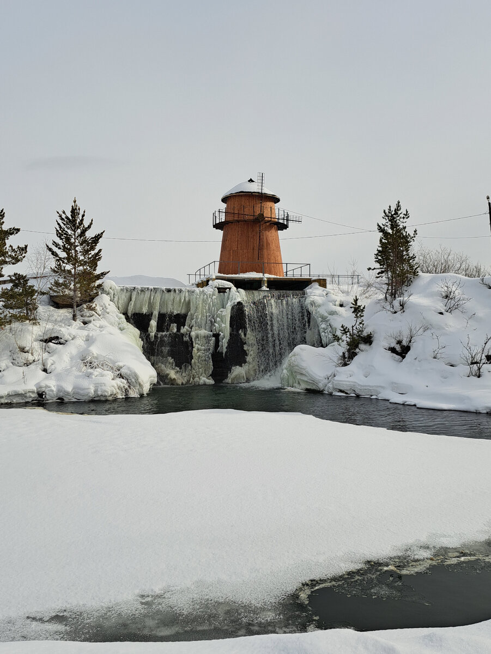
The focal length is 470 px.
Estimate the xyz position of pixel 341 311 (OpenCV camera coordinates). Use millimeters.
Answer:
(5340, -865, 26281)

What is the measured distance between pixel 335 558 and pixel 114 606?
2.18m

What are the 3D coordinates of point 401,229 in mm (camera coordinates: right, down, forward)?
(8697, -5440, 26250)

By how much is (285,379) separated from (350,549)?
19187 mm

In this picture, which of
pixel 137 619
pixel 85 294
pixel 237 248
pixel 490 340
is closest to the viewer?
pixel 137 619

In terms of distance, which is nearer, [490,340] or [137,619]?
[137,619]

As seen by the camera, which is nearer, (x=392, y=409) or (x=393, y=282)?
(x=392, y=409)

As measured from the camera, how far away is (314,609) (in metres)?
3.95

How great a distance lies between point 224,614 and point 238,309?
2364 centimetres

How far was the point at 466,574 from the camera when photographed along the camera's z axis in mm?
4582

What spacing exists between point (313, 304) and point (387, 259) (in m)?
4.83

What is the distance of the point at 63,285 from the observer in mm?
24891

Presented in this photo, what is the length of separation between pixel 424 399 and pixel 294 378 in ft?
23.6

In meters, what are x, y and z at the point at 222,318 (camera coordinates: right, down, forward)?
(-1.30, -0.48, 26.75)

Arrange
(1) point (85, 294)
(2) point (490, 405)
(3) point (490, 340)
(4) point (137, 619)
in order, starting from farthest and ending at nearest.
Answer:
(1) point (85, 294), (3) point (490, 340), (2) point (490, 405), (4) point (137, 619)

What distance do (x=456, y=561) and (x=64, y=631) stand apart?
3.76 m

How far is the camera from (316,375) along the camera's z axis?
22359mm

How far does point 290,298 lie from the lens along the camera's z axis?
2812cm

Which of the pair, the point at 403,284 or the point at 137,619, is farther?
the point at 403,284

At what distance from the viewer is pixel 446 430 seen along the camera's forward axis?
1210 centimetres

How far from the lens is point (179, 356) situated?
1047 inches

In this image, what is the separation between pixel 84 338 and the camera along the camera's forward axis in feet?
74.0

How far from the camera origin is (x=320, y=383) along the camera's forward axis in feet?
72.1
